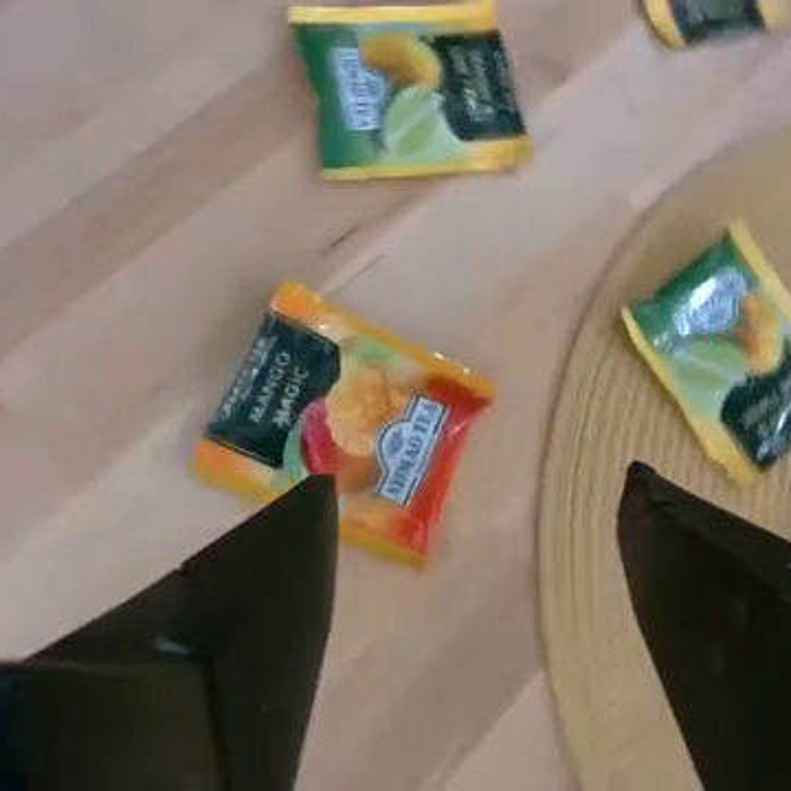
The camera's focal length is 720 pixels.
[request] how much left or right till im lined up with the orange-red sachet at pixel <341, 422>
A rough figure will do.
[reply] left 4 cm
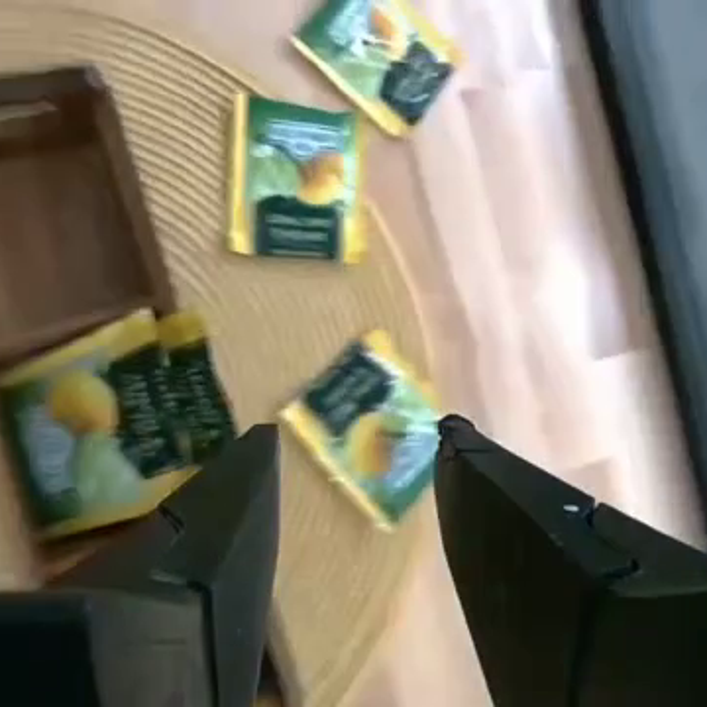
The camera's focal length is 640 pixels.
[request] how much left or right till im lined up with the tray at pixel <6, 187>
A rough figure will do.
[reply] left 13 cm
